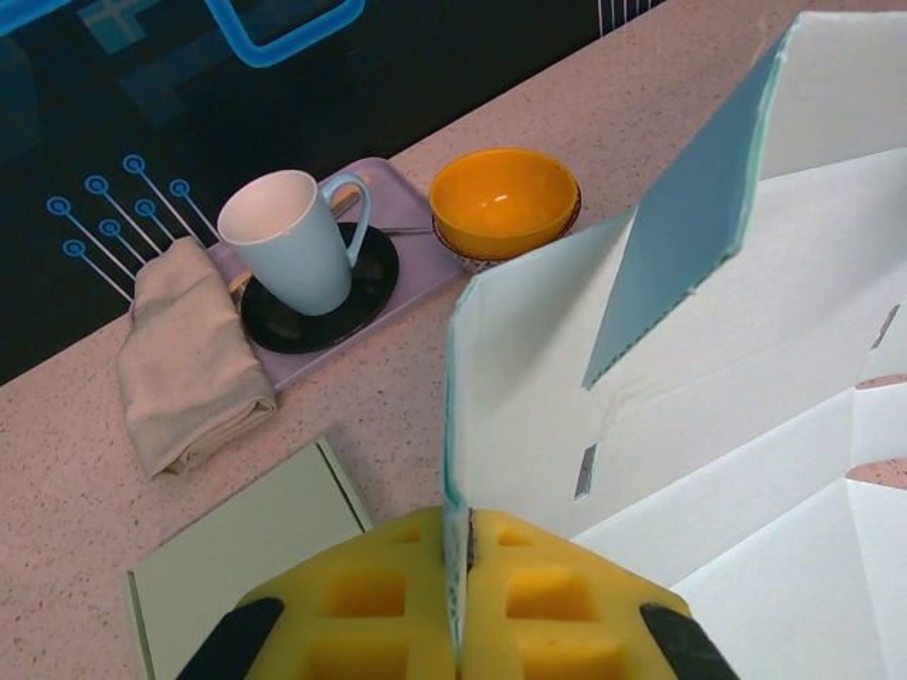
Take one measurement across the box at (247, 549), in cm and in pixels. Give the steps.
Physical span ~ 15.4 cm
Opposite edges: (134, 638), (346, 474)
Span in the image = sqrt((346 - 134)**2 + (638 - 474)**2) = 268 px
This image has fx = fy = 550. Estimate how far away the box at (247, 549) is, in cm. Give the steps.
Distance from the camera = focal length * physical span / span in the image = 550 * 15.4 / 268 = 31.6 cm
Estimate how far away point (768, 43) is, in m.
0.56
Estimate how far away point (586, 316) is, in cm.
10.5
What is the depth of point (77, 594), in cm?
39.7
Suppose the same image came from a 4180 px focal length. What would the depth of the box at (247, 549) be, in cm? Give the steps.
Distance from the camera = focal length * physical span / span in the image = 4180 * 15.4 / 268 = 240.2 cm
